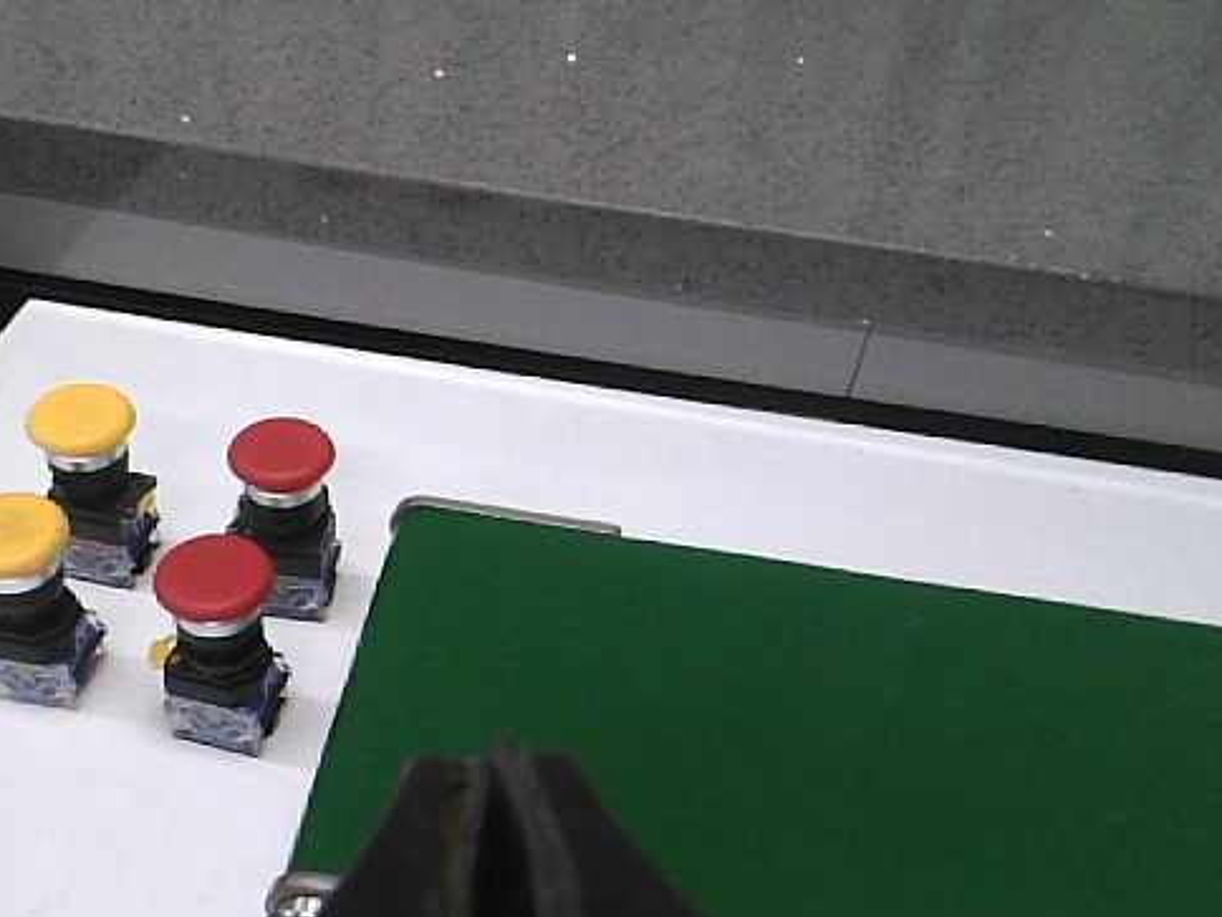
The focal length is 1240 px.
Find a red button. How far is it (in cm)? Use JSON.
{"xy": [281, 455], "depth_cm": 44.4}
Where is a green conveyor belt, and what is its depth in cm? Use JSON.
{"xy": [1016, 797], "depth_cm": 36.4}
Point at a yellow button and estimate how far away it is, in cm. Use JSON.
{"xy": [11, 536], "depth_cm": 40.5}
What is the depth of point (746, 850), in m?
0.346
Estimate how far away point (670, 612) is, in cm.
40.9
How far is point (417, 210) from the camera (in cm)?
56.7
